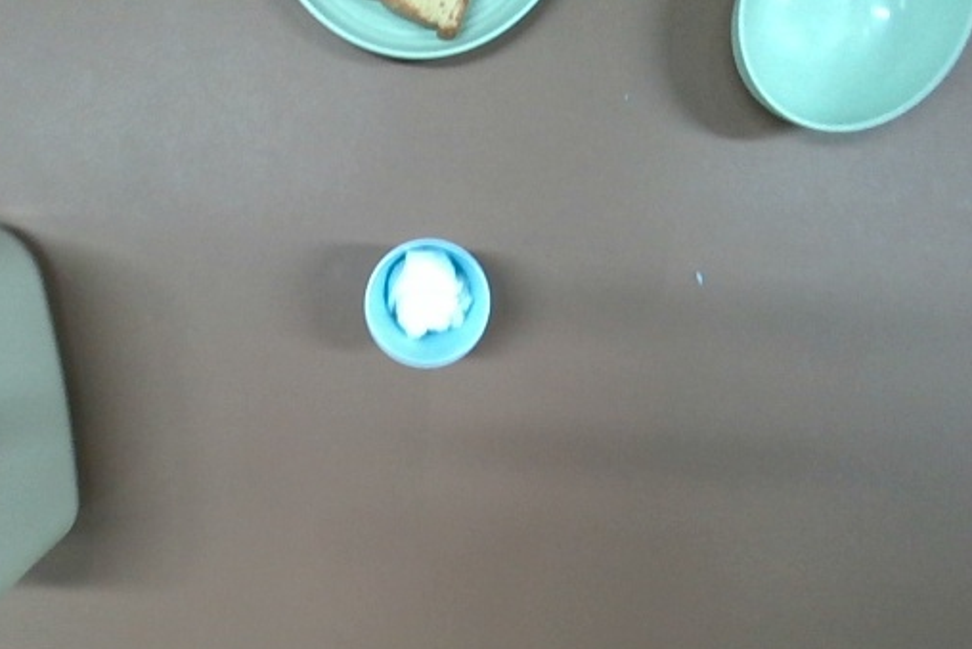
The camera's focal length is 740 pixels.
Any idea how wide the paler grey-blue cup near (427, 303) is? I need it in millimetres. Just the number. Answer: 84
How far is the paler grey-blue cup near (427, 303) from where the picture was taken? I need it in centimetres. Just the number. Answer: 50.1
